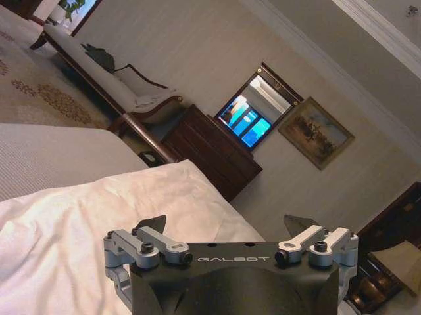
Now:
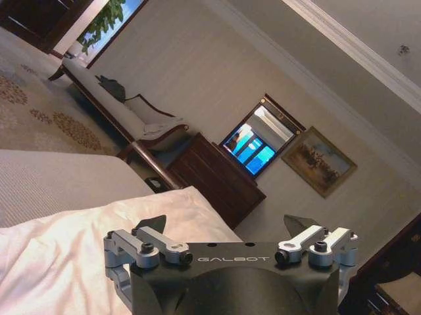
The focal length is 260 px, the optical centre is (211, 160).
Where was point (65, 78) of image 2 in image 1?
[48, 46]
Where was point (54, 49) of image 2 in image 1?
[35, 14]
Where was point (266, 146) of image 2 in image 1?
[262, 118]
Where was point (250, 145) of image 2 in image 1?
[245, 117]
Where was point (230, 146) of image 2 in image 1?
[225, 118]
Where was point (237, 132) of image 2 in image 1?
[232, 104]
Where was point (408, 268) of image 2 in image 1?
[401, 236]
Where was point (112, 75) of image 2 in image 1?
[99, 44]
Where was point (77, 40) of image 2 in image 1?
[59, 4]
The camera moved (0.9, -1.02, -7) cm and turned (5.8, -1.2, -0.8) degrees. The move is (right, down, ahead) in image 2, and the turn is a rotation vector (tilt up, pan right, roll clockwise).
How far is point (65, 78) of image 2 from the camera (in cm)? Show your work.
Same point in image 1: (48, 46)
Lens distortion: small
Without the rotation = (48, 46) rotated by (-5.8, 1.2, 0.8) degrees = (63, 75)
Parallax in y = 75 - 78 = -3 px, too small to triangulate
Depth ≈ 391.6 cm
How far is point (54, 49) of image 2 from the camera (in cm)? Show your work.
Same point in image 1: (35, 14)
Lens distortion: small
Without the rotation = (35, 14) rotated by (-5.8, 1.2, 0.8) degrees = (53, 46)
Parallax in y = 46 - 49 = -3 px, too small to triangulate
Depth ≈ 432.3 cm
